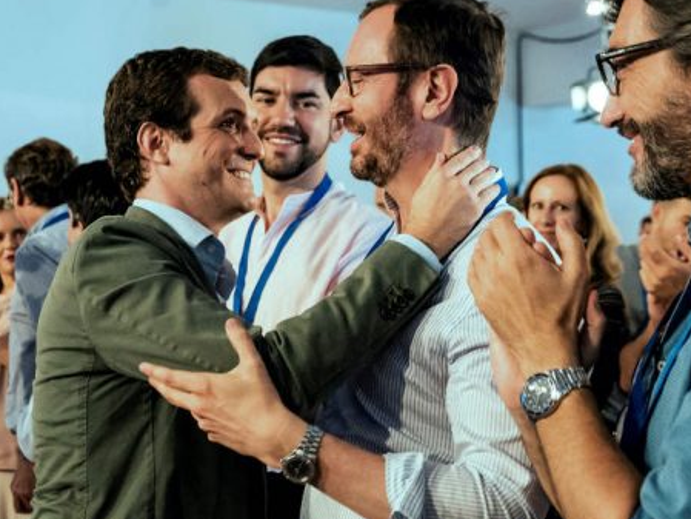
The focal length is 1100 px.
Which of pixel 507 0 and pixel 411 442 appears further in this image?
pixel 507 0

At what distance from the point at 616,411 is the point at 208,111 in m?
1.51

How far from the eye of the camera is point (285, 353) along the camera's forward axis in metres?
1.64

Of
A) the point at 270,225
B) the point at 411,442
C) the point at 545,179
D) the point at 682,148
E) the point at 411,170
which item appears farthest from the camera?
the point at 545,179

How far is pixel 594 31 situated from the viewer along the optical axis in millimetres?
9942

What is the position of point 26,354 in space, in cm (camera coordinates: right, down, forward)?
(-114, 34, 399)

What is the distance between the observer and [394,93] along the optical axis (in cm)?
198

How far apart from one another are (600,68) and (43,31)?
24.1ft

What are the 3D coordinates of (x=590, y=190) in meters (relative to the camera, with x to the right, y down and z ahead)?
(0.95, -0.27, 4.26)

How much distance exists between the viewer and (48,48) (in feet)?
26.9

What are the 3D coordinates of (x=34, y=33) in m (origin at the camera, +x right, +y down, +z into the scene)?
(-2.27, -1.65, 8.13)

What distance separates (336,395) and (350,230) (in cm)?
119

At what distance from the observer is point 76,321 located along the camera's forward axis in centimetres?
180

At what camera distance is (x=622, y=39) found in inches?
54.2

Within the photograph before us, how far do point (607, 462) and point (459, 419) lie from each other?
1.22 feet

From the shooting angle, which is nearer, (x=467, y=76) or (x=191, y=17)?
(x=467, y=76)

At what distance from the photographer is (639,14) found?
4.46 feet

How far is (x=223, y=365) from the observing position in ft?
5.28

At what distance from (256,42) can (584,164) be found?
11.6ft

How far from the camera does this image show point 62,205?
14.5 ft

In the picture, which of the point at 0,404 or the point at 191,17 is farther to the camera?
the point at 191,17

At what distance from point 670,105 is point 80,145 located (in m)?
7.47

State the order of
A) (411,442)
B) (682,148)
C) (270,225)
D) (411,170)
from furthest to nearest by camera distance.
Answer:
(270,225) → (411,170) → (411,442) → (682,148)
